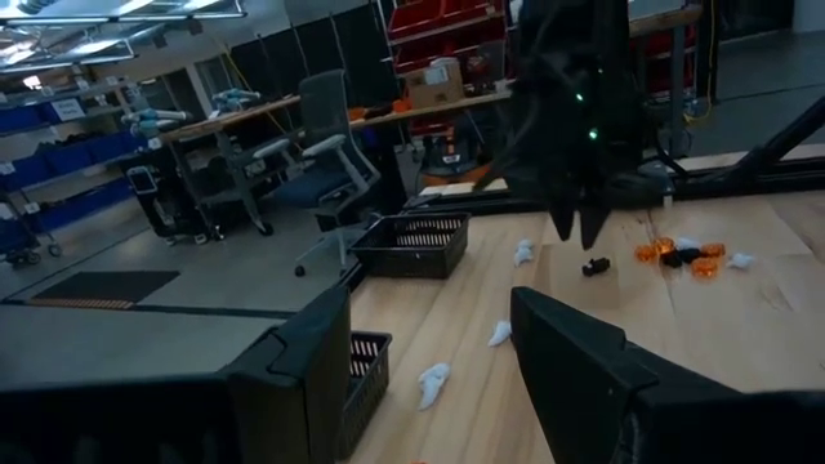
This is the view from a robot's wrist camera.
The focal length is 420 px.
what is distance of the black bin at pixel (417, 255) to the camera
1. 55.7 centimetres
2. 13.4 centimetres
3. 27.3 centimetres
1. 55.7 centimetres
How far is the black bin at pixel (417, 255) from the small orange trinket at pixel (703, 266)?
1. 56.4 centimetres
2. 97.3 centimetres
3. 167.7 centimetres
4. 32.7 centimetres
4. 32.7 centimetres
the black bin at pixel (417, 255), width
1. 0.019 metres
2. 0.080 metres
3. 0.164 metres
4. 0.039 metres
3. 0.164 metres
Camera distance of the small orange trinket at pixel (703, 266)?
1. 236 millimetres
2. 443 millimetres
2. 443 millimetres
